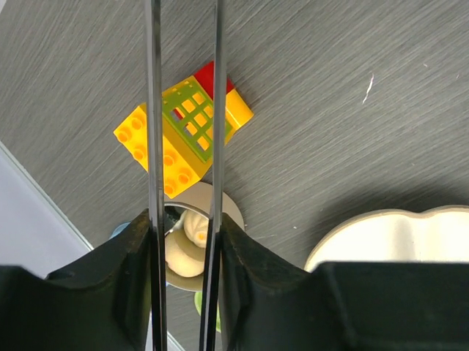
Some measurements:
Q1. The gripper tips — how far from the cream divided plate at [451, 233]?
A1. About 255 millimeters.

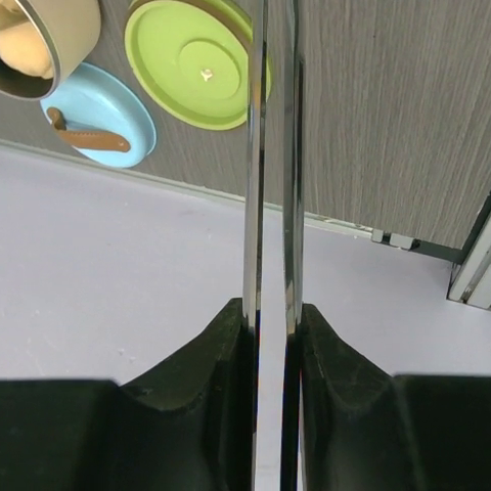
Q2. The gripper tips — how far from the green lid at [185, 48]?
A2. About 231 millimeters.

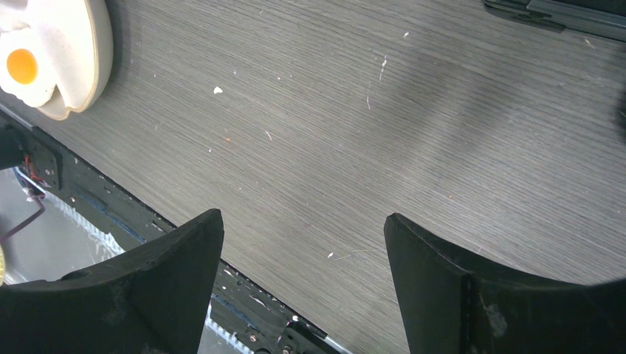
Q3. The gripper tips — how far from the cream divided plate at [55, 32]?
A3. About 368 millimeters.

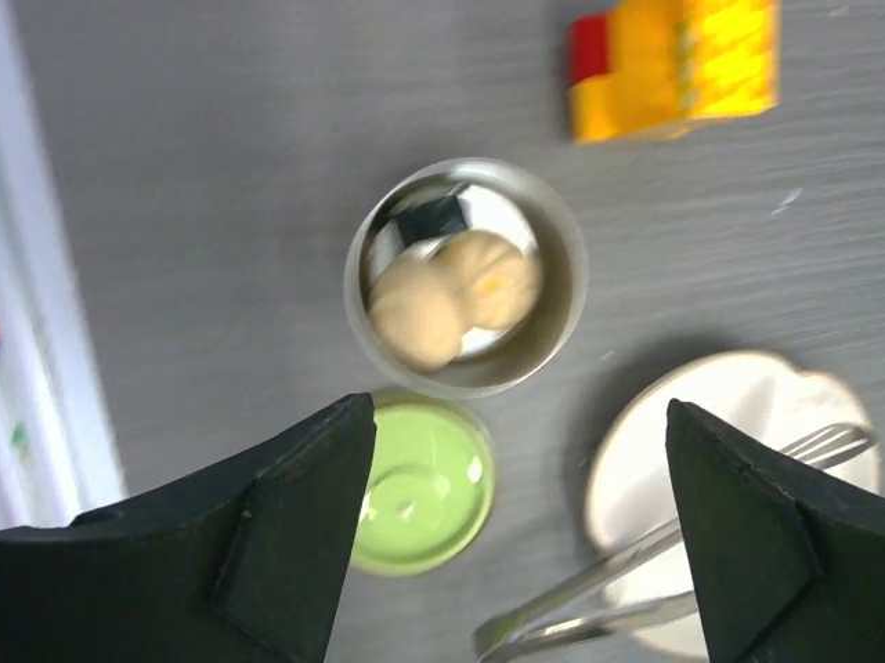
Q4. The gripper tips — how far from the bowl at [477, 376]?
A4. About 176 millimeters.

